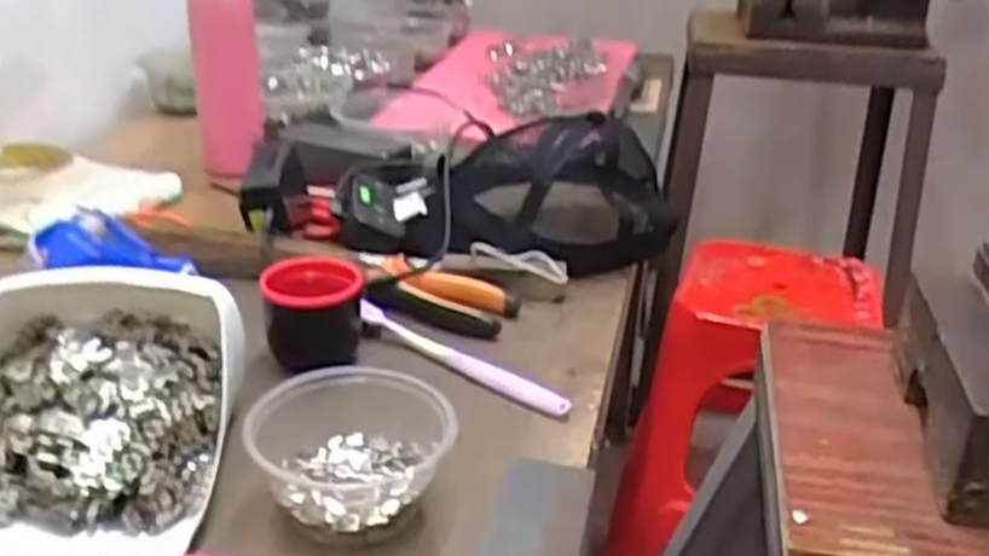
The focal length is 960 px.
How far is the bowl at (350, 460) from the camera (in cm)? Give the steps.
Opposite edges: (241, 434), (458, 432)
Real size ≈ 11.7 cm
Size in the image = sqrt((458 - 241)^2 + (434 - 432)^2) = 217 px
Depth = focal length * real size / size in the image = 960 * 11.7 / 217 = 51.8 cm
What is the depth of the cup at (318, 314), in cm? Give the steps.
Opposite edges: (310, 256), (310, 370)
Real size ≈ 7.7 cm
Size in the image = 370 - 256 = 114 px
Depth = focal length * real size / size in the image = 960 * 7.7 / 114 = 64.8 cm
